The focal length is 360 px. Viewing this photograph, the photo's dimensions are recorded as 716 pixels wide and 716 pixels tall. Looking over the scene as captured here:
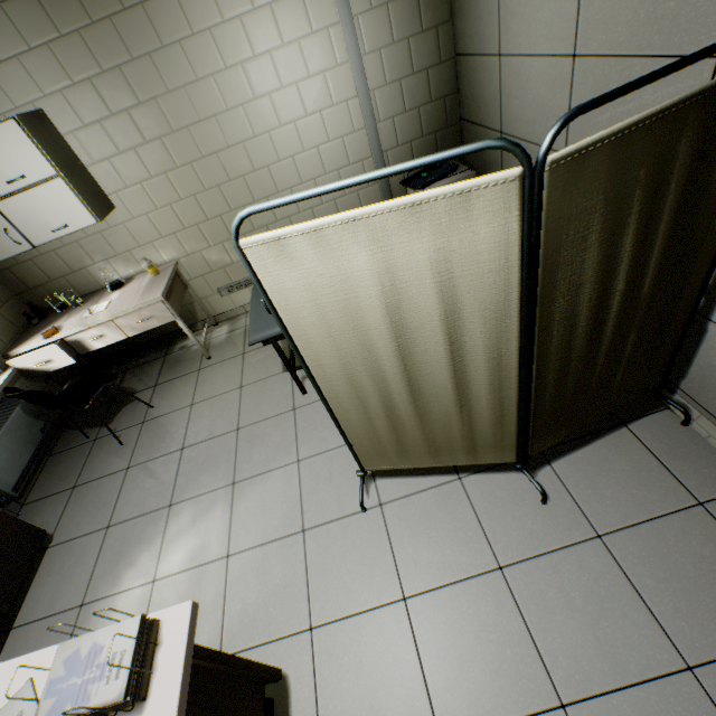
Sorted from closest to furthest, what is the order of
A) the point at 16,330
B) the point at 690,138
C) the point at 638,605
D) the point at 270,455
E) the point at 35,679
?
the point at 690,138 → the point at 35,679 → the point at 638,605 → the point at 270,455 → the point at 16,330

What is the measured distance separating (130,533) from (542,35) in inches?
163

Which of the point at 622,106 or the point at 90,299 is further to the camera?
the point at 90,299

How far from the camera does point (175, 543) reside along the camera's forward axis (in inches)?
93.9

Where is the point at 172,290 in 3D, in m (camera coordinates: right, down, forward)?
(-1.84, -0.67, 3.55)

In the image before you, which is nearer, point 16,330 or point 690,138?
point 690,138

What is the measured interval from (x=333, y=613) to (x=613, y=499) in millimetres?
1549

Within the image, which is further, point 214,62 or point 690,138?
point 214,62

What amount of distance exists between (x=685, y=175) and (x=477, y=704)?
2091mm

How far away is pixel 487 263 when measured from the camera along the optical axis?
1.14 metres

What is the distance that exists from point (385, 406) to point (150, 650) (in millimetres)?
1185

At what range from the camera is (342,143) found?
11.1ft

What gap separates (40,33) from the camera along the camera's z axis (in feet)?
8.43

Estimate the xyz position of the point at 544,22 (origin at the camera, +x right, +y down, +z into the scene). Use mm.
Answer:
(1049, -1886, 2016)

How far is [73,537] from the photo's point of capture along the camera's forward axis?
2.66 metres

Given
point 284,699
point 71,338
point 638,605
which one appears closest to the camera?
point 638,605

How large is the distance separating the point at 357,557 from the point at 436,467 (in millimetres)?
699

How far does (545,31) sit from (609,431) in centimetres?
231

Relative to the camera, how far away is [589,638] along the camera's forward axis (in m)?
1.51

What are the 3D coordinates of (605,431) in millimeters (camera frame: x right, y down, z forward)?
(1447, 428, 2090)

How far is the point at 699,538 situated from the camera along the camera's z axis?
163 cm

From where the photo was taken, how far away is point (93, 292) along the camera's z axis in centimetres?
379

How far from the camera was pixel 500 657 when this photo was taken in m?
1.54
